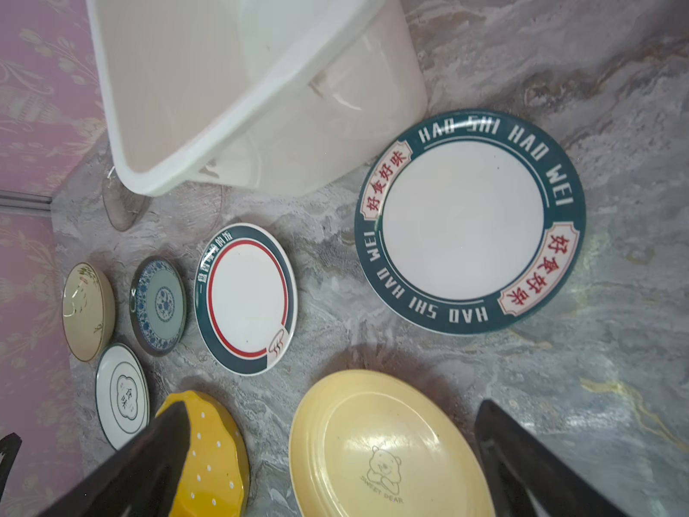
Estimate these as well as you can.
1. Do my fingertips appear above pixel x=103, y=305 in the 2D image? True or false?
false
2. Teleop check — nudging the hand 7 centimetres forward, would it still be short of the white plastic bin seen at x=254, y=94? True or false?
true
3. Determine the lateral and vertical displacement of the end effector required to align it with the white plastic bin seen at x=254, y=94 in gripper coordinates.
left: 3.6 centimetres, up: 8.8 centimetres
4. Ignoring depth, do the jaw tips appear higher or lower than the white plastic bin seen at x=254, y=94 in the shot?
lower
